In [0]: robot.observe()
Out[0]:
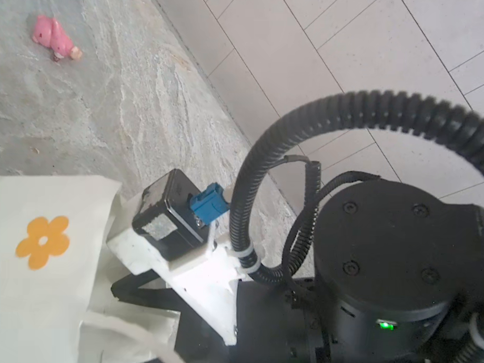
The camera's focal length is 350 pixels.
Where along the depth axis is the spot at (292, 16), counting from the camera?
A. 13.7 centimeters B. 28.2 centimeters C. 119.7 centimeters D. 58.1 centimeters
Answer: D
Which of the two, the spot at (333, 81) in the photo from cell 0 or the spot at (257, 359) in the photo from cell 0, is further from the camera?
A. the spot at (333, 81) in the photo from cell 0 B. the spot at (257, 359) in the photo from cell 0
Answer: A
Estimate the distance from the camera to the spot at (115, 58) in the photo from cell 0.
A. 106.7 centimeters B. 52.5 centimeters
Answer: B
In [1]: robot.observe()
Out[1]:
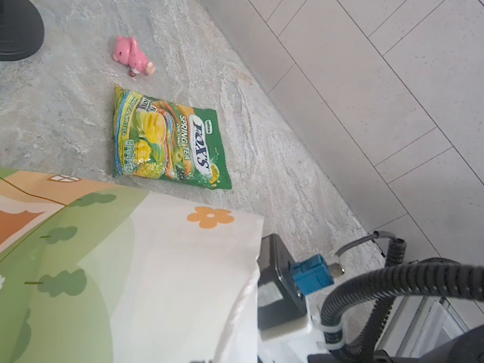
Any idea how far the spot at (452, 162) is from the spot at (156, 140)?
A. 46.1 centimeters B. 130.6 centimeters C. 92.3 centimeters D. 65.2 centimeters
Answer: A
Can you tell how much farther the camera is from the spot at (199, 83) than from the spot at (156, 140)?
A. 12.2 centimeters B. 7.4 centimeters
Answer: A
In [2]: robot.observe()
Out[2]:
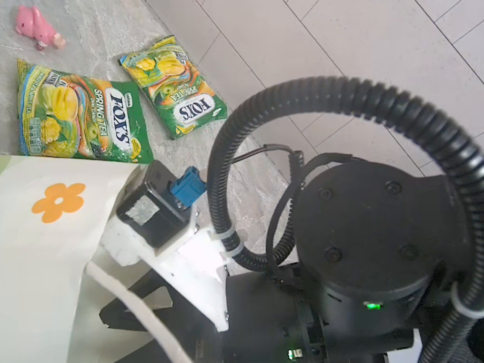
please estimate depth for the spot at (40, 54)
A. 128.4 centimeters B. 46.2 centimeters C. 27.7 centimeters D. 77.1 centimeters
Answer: B
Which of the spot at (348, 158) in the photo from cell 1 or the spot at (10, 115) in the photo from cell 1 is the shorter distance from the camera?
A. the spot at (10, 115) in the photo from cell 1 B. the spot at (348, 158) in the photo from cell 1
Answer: A
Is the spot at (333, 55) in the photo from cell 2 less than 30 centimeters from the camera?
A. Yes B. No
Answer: B
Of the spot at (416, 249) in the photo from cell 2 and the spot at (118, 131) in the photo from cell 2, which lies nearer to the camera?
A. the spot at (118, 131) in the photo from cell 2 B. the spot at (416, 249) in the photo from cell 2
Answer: B
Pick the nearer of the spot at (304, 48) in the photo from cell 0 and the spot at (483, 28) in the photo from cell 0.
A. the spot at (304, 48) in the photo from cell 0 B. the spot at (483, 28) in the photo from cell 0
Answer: B
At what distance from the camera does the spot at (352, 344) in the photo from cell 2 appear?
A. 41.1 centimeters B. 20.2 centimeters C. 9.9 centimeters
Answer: B
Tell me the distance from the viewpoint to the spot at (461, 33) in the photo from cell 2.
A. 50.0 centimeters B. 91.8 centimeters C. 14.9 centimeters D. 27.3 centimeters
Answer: A
